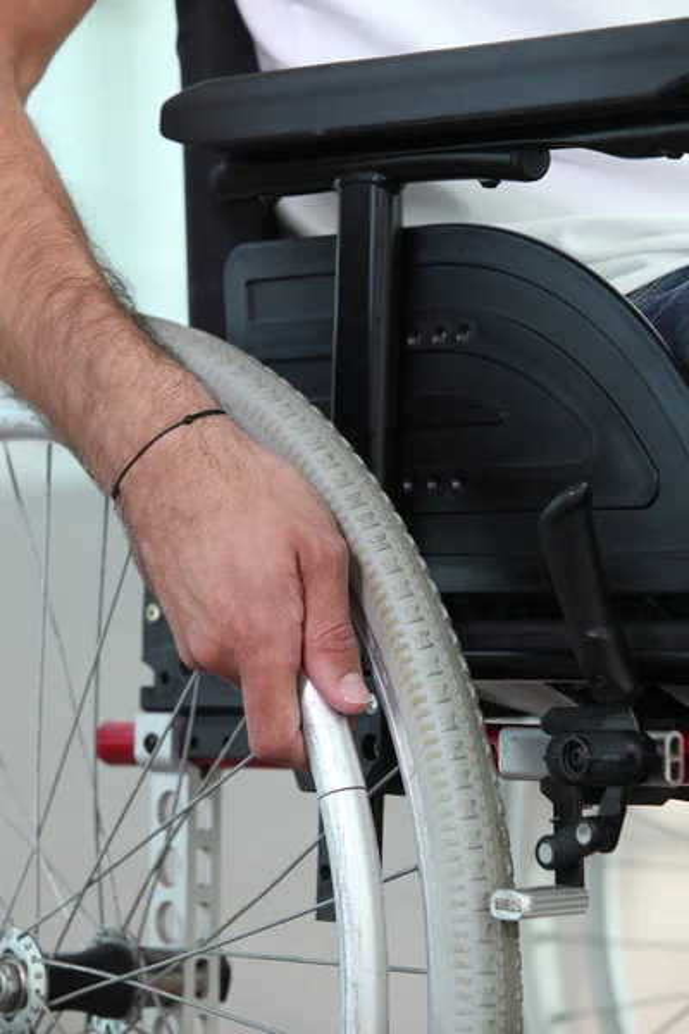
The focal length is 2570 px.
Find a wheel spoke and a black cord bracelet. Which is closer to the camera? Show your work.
Wheel spoke: at (40, 679), depth ≈ 153.8 cm
Black cord bracelet: at (157, 438), depth ≈ 104.6 cm
Compare the depths: 104.6 < 153.8
Answer: black cord bracelet
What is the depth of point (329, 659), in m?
1.01
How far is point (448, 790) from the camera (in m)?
0.99
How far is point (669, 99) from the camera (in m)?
1.02
